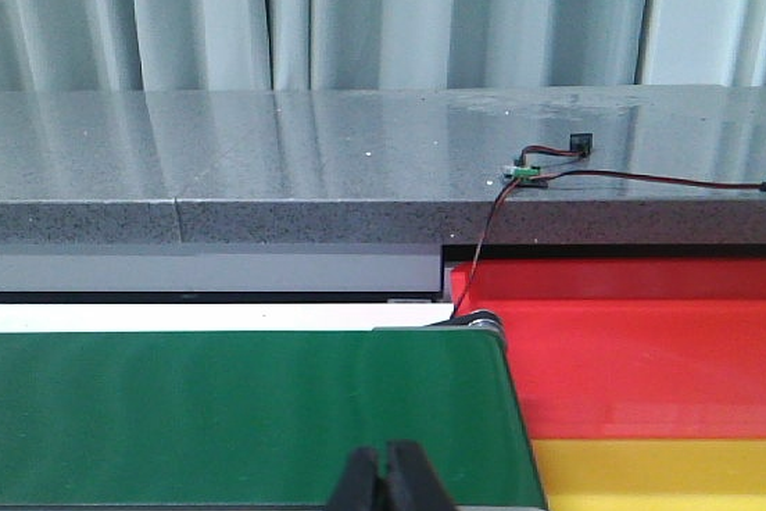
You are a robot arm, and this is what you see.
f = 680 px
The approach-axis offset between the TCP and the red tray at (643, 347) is 14.9 in.
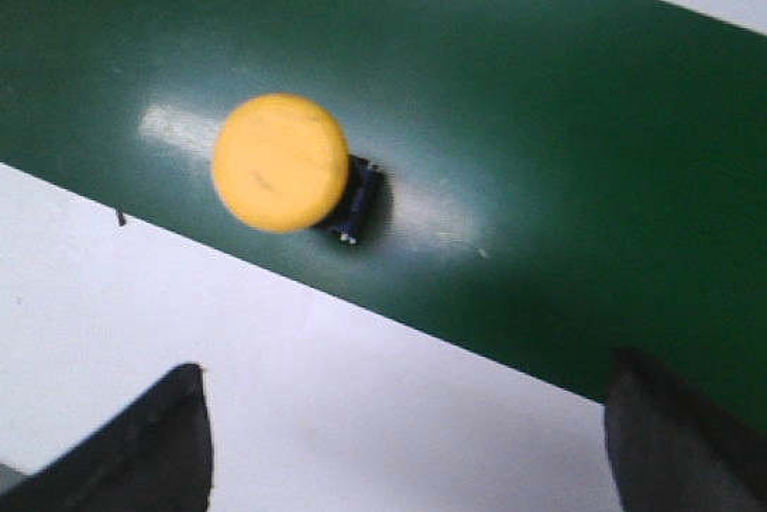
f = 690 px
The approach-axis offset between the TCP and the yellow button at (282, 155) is 3.3 in.
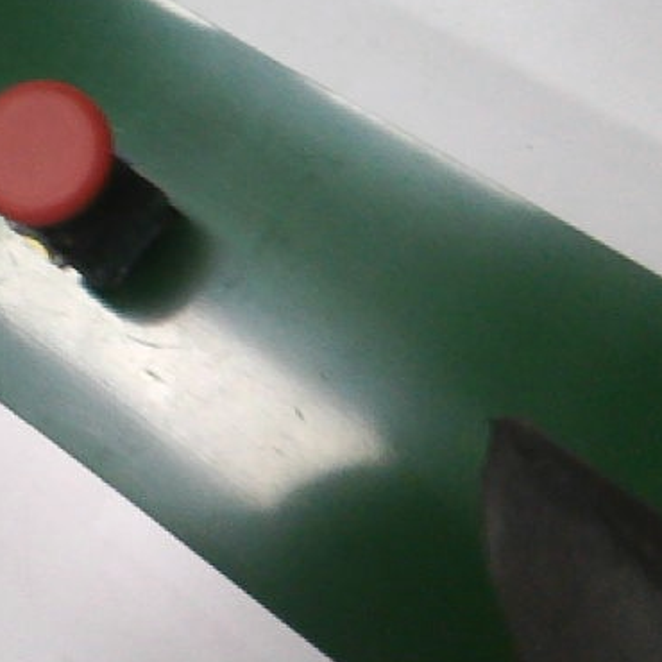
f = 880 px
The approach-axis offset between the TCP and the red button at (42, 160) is 4.8 in.
